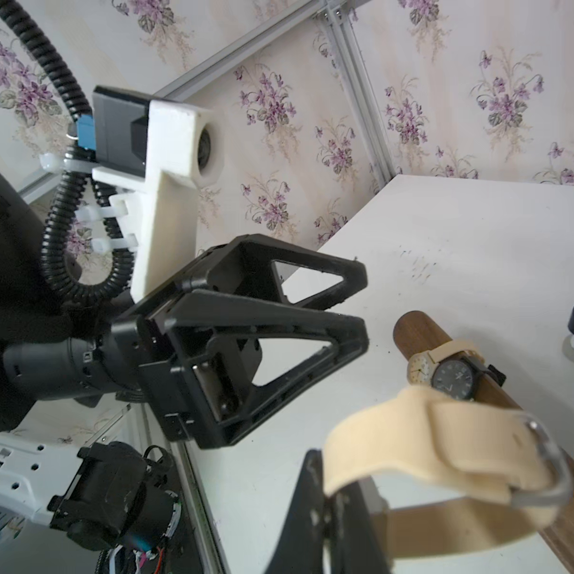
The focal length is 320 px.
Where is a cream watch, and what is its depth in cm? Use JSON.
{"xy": [478, 449], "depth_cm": 6.8}
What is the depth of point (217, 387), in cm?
14.4
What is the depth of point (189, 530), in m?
0.411
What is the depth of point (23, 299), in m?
0.158
